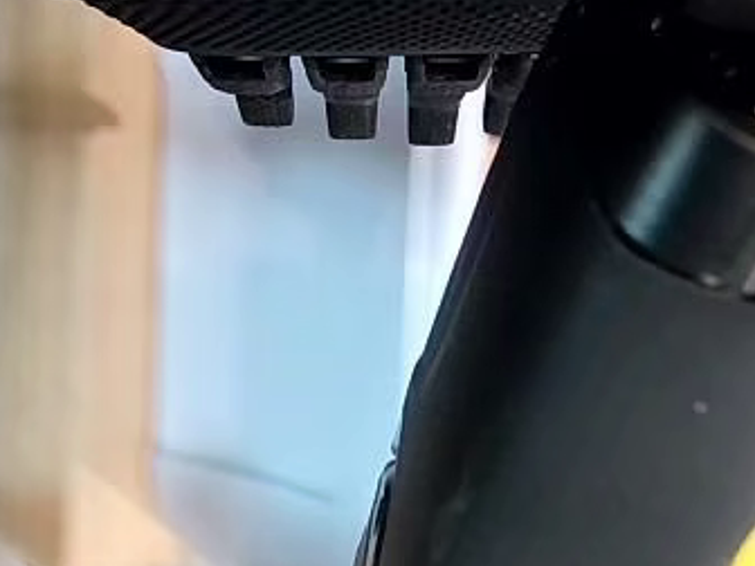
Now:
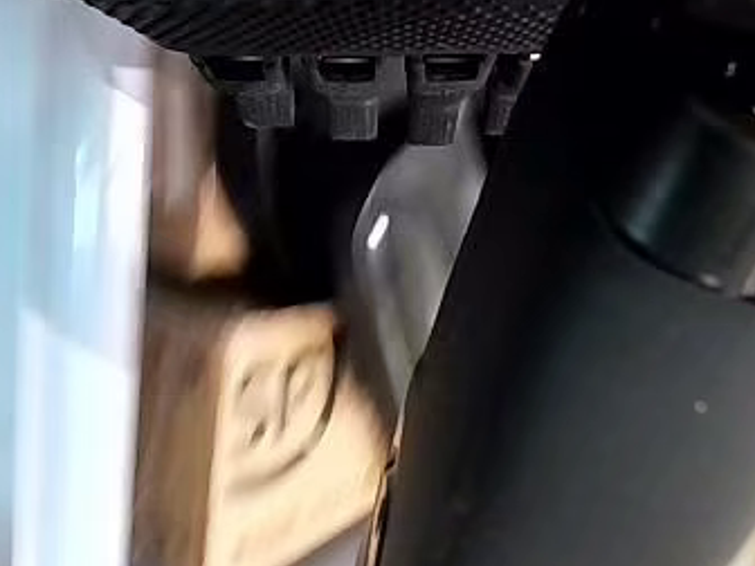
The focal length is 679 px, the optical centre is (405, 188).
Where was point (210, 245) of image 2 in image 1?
hidden
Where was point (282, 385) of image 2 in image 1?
hidden
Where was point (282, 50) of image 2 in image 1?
on the gripper
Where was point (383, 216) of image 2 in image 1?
hidden
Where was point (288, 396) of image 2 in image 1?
hidden
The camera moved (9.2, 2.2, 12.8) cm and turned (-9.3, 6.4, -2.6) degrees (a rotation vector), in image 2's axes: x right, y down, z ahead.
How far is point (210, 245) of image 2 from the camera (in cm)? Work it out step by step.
Match in image 1: hidden, so can't triangulate
Depth by eye ~ 35.3 cm
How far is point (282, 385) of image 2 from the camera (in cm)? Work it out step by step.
Match in image 1: hidden, so can't triangulate
Depth by eye ~ 35.5 cm
